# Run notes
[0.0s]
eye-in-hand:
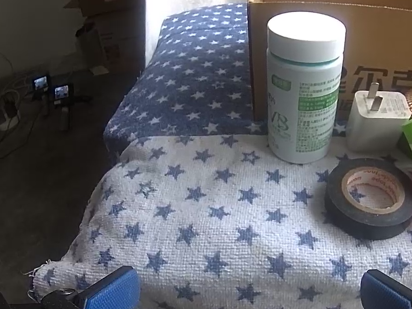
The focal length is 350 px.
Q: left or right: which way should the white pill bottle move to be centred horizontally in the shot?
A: Left
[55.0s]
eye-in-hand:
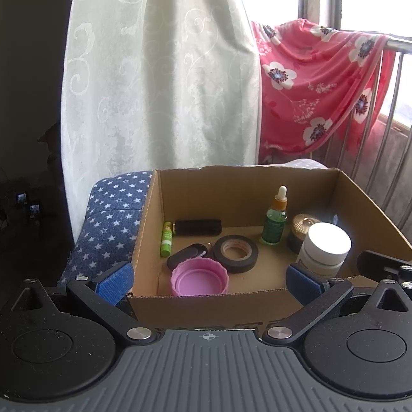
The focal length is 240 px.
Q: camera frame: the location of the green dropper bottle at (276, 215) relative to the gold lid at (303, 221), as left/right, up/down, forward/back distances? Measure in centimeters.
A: 4.6 centimeters to the left, 0.9 centimeters up, 0.6 centimeters back
